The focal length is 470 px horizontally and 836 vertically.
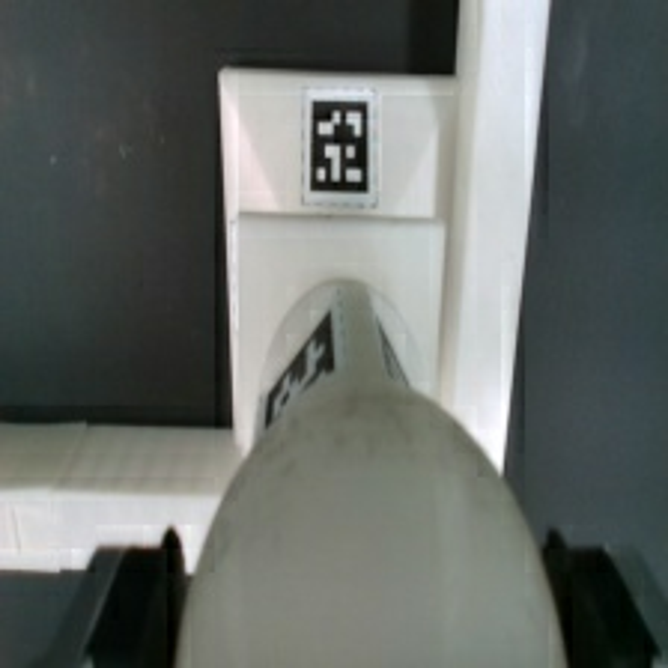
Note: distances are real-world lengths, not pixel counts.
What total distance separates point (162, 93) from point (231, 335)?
5.9cm

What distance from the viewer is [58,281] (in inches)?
7.59

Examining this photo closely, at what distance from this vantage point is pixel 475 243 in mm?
160

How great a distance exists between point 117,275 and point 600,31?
19.4cm

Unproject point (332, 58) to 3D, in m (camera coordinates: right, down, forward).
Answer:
(-0.002, -0.057, 0.175)

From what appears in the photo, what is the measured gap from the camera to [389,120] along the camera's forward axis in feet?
0.547

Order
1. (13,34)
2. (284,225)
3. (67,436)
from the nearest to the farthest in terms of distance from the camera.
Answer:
(284,225), (13,34), (67,436)

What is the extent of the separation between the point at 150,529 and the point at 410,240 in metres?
0.121

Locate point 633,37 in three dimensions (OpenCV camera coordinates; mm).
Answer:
(109, -61, 175)

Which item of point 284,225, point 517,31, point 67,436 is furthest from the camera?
point 67,436

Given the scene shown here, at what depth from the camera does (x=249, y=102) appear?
0.548ft

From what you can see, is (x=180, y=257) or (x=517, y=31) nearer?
(x=517, y=31)

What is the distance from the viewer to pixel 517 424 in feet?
0.684

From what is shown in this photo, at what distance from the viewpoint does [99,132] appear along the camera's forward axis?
7.10 inches

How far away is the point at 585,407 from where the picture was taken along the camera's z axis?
207mm

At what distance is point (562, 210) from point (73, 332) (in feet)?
0.662

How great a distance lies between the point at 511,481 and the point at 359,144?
0.115m

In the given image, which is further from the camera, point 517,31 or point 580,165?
point 580,165

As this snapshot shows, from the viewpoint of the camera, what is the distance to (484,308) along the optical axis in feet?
0.541

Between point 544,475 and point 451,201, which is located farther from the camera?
point 544,475

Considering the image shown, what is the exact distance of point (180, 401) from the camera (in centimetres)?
20.4

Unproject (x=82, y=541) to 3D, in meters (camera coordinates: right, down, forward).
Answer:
(-0.099, 0.046, 0.182)
